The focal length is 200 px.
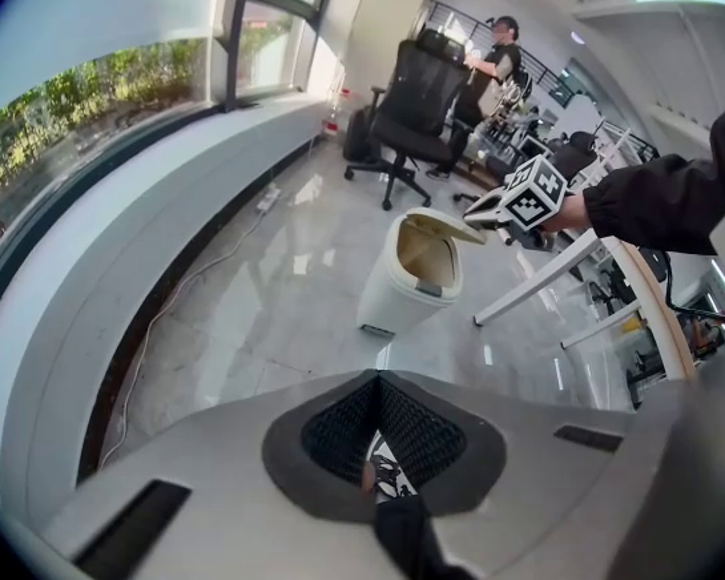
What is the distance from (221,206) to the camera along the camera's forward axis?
0.728 metres

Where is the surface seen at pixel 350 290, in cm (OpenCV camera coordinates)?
(-5.0, 0.3, 83.3)

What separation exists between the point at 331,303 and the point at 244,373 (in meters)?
0.392

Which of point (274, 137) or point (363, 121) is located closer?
point (274, 137)

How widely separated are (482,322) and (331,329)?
0.725m

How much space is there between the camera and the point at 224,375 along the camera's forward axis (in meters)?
0.551

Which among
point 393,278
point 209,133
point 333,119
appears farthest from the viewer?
point 333,119

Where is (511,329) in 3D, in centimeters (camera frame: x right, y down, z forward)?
(84.8, 24.1, 98.5)

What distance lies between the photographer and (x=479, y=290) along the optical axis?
1.065 metres

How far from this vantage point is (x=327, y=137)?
136.2 centimetres

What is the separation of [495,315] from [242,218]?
1.291m

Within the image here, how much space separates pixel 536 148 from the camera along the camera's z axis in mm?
2793

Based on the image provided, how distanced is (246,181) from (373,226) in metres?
0.693

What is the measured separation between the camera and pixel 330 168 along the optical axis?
1280 millimetres

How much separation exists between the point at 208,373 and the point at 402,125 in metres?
1.589

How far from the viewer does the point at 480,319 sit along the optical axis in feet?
2.951

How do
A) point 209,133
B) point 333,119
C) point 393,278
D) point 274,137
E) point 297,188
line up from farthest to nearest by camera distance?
1. point 333,119
2. point 297,188
3. point 274,137
4. point 209,133
5. point 393,278

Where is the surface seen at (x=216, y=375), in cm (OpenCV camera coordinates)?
(-46.1, 27.7, 54.2)

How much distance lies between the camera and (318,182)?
114.9cm

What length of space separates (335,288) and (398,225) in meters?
0.395

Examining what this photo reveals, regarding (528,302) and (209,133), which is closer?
(209,133)

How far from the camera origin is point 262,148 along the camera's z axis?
2.645ft

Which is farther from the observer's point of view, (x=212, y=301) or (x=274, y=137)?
(x=274, y=137)
